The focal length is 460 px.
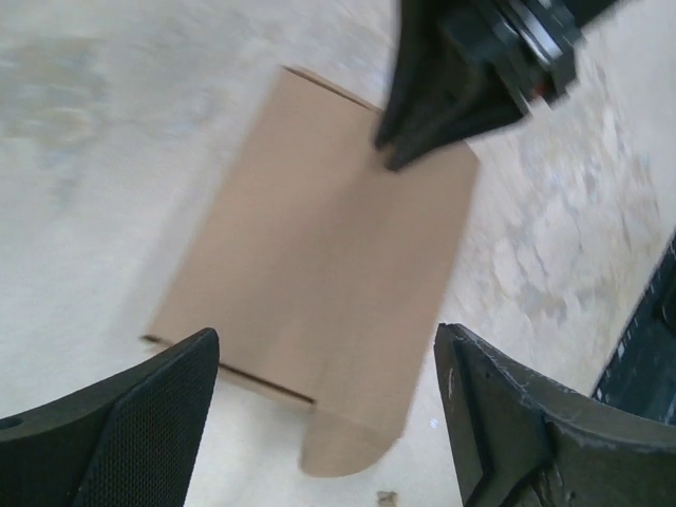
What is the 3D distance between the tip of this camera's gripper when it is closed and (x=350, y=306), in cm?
9.9

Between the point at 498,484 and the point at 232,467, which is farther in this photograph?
the point at 232,467

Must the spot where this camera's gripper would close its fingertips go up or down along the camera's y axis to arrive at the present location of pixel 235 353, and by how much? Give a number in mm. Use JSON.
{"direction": "down", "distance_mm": 25}

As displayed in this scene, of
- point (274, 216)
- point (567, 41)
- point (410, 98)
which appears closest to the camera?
point (567, 41)

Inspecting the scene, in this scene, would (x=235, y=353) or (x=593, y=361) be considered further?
(x=593, y=361)

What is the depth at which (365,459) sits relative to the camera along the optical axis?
0.234 meters

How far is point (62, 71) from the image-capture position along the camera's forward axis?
29.2cm

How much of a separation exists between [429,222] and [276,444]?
164 mm

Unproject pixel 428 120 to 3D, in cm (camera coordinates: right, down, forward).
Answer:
(4.4, -6.4, 21.8)

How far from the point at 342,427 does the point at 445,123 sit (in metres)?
0.161

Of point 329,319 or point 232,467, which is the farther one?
point 232,467

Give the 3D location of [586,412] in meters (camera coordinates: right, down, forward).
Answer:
(0.044, 0.028, 0.078)

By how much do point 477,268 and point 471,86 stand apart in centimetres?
18.8

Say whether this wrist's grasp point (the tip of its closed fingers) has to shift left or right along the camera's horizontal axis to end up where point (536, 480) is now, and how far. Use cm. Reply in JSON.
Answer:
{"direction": "right", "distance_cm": 3.5}

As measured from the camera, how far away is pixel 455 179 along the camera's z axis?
280 mm

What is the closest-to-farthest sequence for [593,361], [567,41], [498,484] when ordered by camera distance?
[498,484], [567,41], [593,361]

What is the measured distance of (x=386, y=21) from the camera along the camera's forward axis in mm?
365

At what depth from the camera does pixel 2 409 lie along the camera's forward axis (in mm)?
247

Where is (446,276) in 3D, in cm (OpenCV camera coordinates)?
(6.3, 1.3, 26.2)

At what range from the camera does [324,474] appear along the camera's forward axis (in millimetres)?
235

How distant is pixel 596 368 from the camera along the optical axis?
350 mm

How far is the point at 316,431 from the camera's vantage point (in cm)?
23.2

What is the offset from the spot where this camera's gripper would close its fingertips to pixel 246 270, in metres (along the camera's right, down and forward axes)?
(-0.047, -0.016, 0.094)

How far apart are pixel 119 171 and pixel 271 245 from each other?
0.386 feet

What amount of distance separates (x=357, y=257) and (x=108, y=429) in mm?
184

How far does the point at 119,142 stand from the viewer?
291mm

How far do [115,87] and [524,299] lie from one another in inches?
12.80
